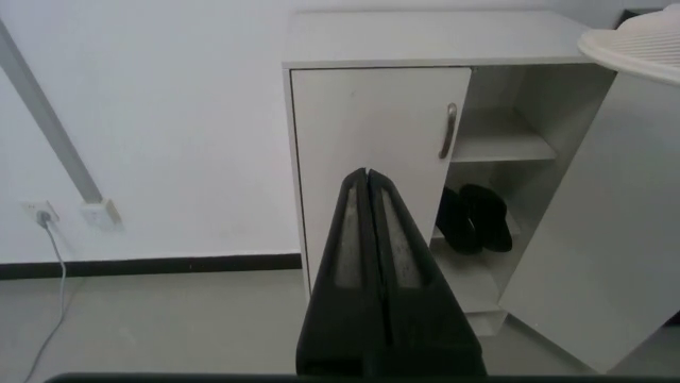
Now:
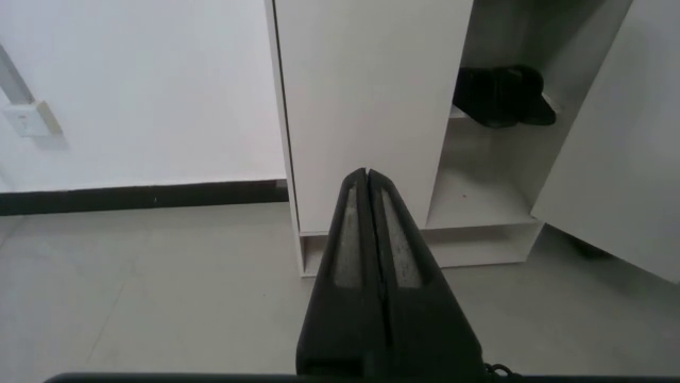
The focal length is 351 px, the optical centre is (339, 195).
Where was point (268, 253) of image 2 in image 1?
[286, 319]
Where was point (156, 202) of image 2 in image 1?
[192, 268]
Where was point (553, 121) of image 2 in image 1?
[510, 248]
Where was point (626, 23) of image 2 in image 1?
[557, 199]
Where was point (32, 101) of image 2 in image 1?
[101, 200]
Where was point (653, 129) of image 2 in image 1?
[579, 269]
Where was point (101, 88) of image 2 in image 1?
[156, 192]
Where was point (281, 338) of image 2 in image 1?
out of view
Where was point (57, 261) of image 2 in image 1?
[116, 321]
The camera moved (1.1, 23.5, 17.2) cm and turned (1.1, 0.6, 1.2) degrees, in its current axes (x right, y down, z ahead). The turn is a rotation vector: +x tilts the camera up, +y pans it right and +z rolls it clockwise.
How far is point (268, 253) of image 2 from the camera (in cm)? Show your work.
Match in image 1: (286, 319)
Lens distortion: small
Without the rotation = (286, 319) rotated by (-1.1, -0.6, -1.2) degrees = (285, 328)
Parallax in y = 328 - 253 = 75 px
Pixels from centre = 328 - 195 = 133 px
Depth = (focal length * move down - pixels from centre * move ahead) / parallax = (351 * 23.5 - 133 * 17.2) / 75 = (8248.5 - 2287.6) / 75 = 5960.9 / 75 = 79.5 cm
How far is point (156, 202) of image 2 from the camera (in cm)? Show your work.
Match in image 1: (192, 268)
Lens distortion: small
Without the rotation = (192, 268) rotated by (-1.1, -0.6, -1.2) degrees = (189, 279)
Parallax in y = 279 - 202 = 77 px
Pixels from centre = 279 - 195 = 84 px
Depth = (focal length * move down - pixels from centre * move ahead) / parallax = (351 * 23.5 - 84 * 17.2) / 77 = (8248.5 - 1444.8) / 77 = 6803.7 / 77 = 88.4 cm
